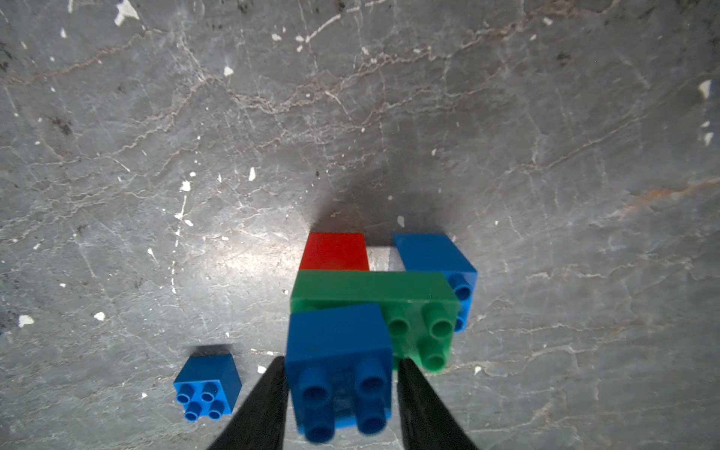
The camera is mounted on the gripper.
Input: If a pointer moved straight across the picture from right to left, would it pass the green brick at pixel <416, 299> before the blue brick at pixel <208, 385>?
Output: yes
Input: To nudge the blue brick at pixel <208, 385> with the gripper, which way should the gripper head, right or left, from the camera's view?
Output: left
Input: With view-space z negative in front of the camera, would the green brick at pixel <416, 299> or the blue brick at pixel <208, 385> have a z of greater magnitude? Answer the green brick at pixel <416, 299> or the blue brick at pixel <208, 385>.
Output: the blue brick
